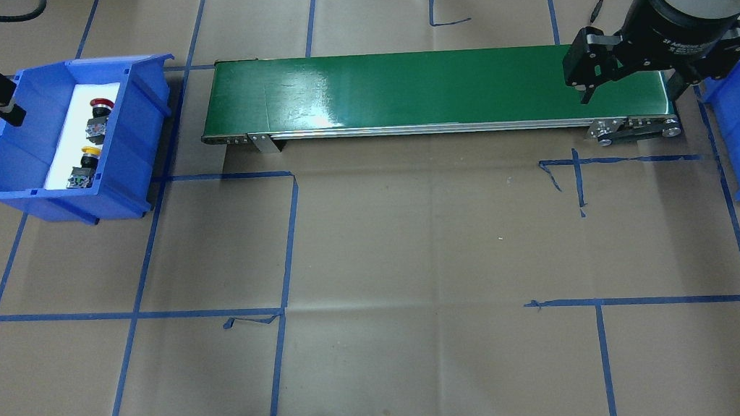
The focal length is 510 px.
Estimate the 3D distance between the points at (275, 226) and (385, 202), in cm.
19.1
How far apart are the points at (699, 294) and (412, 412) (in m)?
0.47
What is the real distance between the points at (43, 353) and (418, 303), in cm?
59.4
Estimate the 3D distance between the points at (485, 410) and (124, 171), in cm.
67.3
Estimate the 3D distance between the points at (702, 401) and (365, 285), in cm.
51.5
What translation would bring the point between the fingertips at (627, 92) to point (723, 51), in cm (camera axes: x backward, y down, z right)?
8.9, -2.2, 4.9
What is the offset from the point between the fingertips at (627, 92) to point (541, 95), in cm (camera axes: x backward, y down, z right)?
-32.0, -4.7, -1.7
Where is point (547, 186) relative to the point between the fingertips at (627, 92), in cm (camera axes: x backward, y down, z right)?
-32.3, 10.6, -0.6
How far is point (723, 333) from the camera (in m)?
0.75
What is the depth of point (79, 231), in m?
0.87
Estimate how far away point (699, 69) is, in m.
0.49
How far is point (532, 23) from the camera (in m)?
1.00
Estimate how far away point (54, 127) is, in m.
0.91
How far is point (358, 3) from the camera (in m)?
1.05
